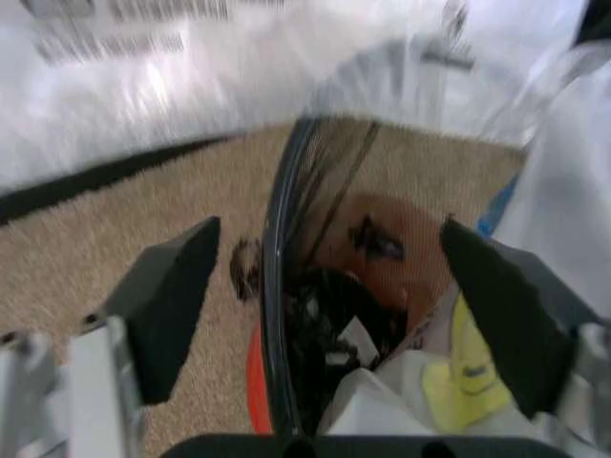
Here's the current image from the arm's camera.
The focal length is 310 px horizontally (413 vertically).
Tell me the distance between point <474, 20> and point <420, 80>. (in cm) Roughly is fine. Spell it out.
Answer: Four centimetres
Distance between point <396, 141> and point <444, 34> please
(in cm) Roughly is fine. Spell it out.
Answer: Thirty-five centimetres
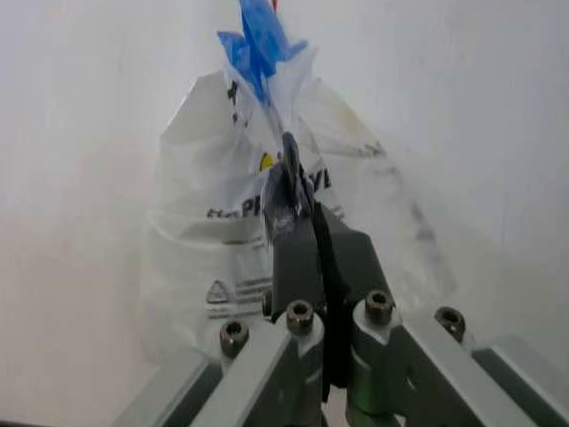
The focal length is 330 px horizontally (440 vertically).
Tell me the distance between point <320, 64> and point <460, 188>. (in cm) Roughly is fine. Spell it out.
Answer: Twenty-eight centimetres
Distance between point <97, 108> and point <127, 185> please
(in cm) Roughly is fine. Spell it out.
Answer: Thirteen centimetres
